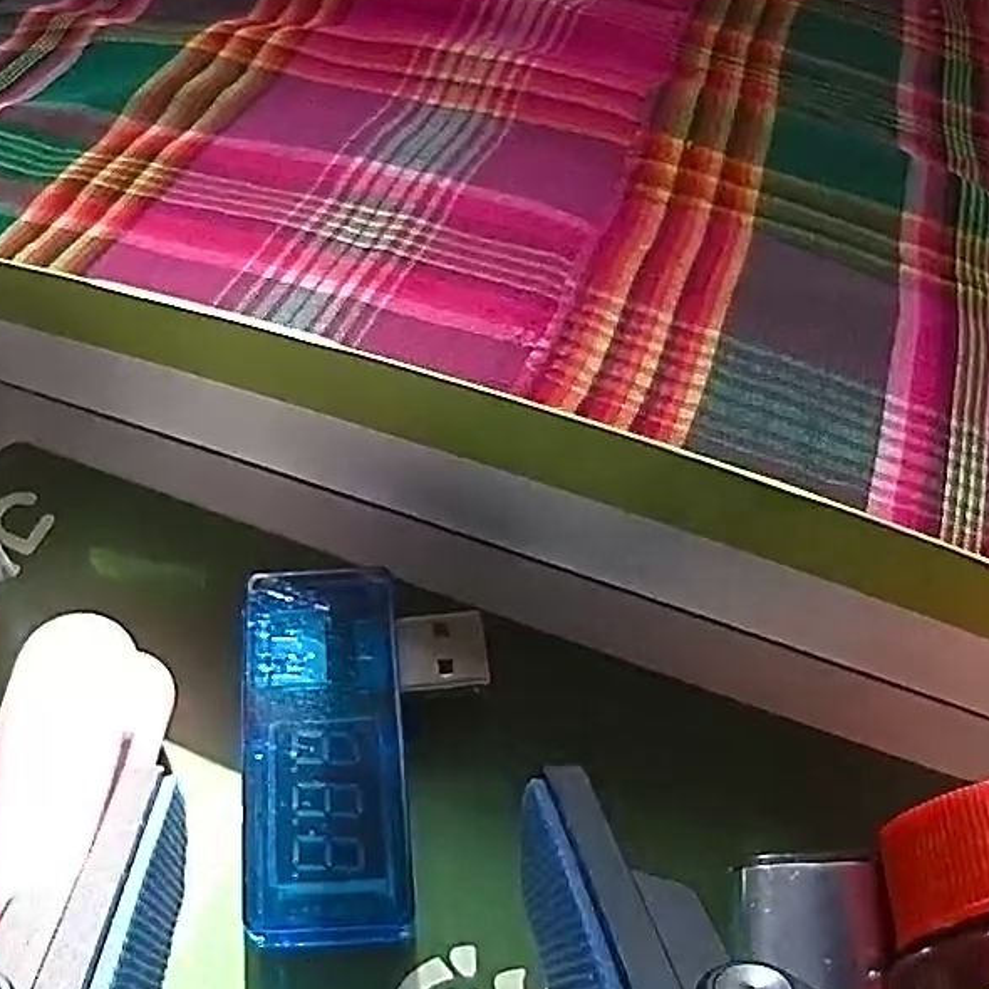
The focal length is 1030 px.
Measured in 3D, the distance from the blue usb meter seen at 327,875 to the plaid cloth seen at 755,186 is 19.0 centimetres.
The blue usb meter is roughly 2.1 centimetres across.
